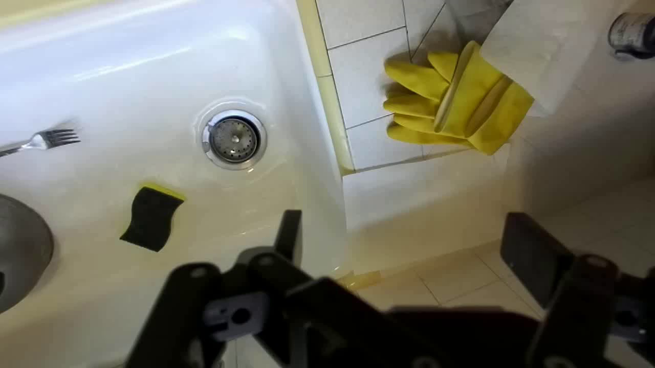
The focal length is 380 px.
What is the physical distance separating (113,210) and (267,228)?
273mm

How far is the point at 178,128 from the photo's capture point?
2.058 feet

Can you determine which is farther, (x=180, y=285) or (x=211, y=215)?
(x=211, y=215)

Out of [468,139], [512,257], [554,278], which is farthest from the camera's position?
[468,139]

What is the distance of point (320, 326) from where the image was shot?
0.085 metres

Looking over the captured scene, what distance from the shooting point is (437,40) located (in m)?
0.508

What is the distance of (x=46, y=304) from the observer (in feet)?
2.276

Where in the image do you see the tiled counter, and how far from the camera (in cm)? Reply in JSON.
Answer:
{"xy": [369, 82], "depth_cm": 50.8}

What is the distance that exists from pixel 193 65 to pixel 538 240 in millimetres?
581

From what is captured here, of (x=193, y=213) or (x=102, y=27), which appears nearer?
(x=102, y=27)

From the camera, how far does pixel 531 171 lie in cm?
64.4

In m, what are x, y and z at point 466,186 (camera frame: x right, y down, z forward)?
(0.226, 0.002, 0.622)

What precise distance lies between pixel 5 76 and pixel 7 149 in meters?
0.111

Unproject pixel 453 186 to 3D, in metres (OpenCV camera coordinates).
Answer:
(0.200, 0.002, 0.615)

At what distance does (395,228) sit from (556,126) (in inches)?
12.24

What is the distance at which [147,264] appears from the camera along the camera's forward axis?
71.7cm

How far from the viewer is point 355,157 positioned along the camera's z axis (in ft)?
1.810

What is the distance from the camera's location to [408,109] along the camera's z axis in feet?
1.663
